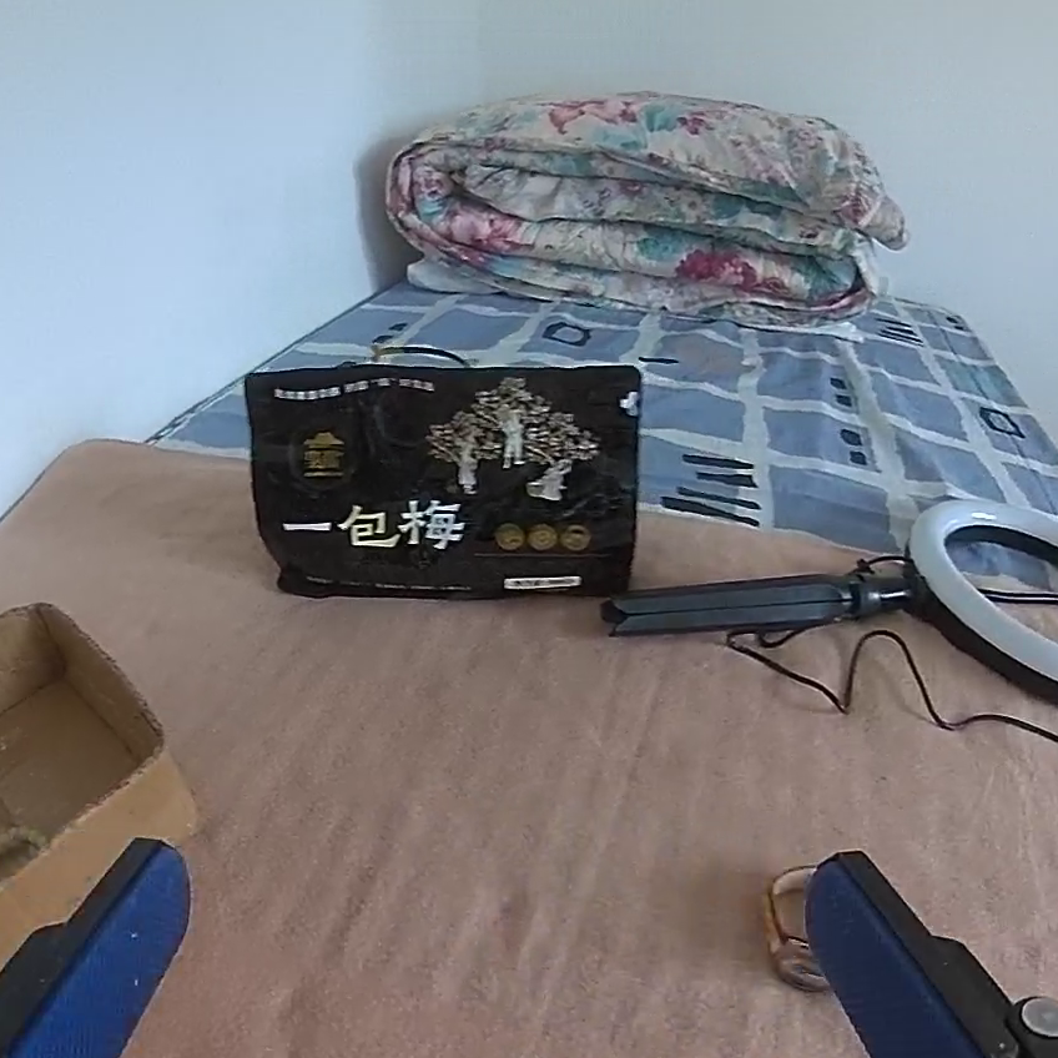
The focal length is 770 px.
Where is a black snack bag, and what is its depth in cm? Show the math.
Position in the image: (397, 482)
Edge pixels: (252, 478), (636, 478)
Span in pixels = 636 - 252 = 384 px
Physical span ≈ 23.2 cm
Depth = focal length · physical span / span in pixels = 770 · 23.2 / 384 = 46.5 cm
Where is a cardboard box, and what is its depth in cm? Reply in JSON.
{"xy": [16, 724], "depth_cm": 38.8}
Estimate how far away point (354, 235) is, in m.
1.034
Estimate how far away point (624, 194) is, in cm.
94.5
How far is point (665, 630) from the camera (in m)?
0.461
